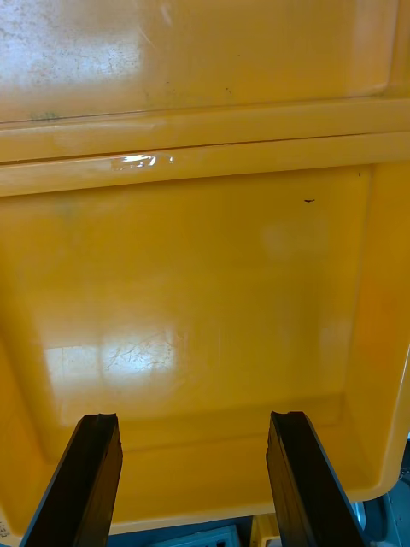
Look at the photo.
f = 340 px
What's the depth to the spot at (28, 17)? 195 mm
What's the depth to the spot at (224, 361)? 302 mm
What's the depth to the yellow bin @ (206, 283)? 270 mm
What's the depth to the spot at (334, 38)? 210 mm
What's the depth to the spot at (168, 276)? 265 mm
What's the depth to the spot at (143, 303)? 272 mm
